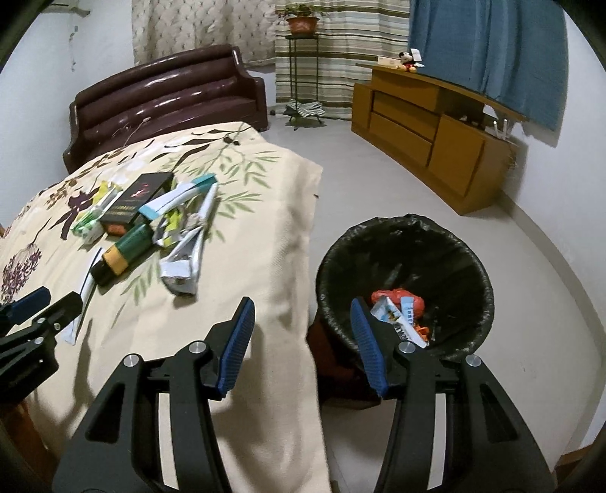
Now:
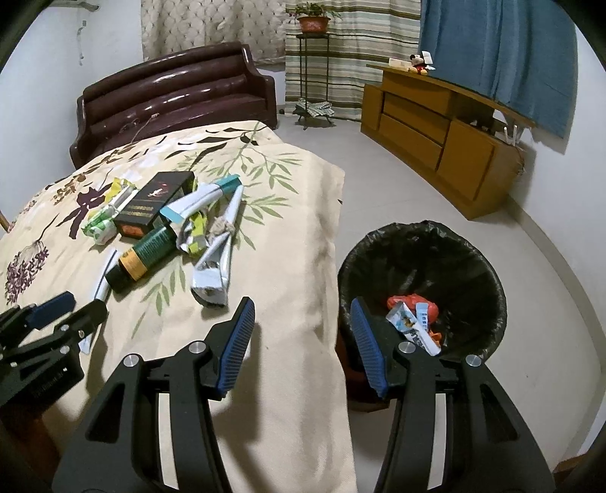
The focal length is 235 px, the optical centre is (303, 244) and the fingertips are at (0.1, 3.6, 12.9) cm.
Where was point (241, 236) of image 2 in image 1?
[213, 230]
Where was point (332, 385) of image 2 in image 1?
[300, 375]
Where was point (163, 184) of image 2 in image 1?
[145, 185]
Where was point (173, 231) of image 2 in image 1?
[151, 227]
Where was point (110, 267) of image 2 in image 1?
[94, 263]
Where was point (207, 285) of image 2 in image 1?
[176, 275]
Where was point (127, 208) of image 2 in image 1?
[112, 208]
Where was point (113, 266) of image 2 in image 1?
[97, 262]
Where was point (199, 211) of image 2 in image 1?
[175, 208]
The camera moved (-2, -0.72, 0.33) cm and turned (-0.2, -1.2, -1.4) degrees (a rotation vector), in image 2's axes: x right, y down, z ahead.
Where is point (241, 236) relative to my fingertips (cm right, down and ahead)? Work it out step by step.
Match in image 1: (213, 230)
Lens distortion: too large to triangulate
Depth by eye ≈ 17.8 cm
Right of the camera ≈ -4.9 cm
Down from the camera ≈ -0.7 cm
From the fingertips = (right, down, depth) - fingertips = (-4.9, -0.7, 17.8) - (0.1, 3.6, 12.9) = (-5.0, -4.3, 4.9) cm
Between the fingers? no
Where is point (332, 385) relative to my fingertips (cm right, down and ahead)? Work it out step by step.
Match in image 1: (300, 375)
Lens distortion: too large to triangulate
Depth by eye ≈ 12.9 cm
Right of the camera ≈ 1.9 cm
Down from the camera ≈ 8.9 cm
From the fingertips = (right, down, depth) - fingertips = (1.9, 8.9, 12.9) - (0.1, 3.6, 12.9) = (1.8, 5.3, 0.0) cm
Between the fingers? no
